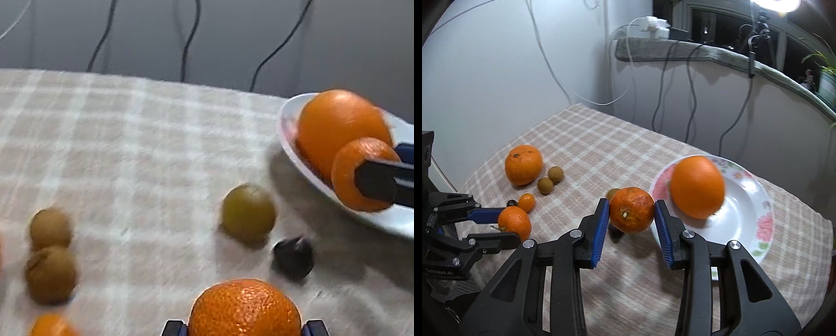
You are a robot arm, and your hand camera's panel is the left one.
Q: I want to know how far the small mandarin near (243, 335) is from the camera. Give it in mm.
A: around 97 millimetres
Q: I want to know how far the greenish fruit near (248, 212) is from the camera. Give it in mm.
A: around 220 millimetres
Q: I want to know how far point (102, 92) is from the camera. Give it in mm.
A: around 328 millimetres
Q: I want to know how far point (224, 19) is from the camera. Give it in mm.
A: around 518 millimetres
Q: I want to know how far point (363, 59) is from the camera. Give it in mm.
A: around 570 millimetres
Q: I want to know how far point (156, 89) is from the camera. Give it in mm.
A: around 351 millimetres
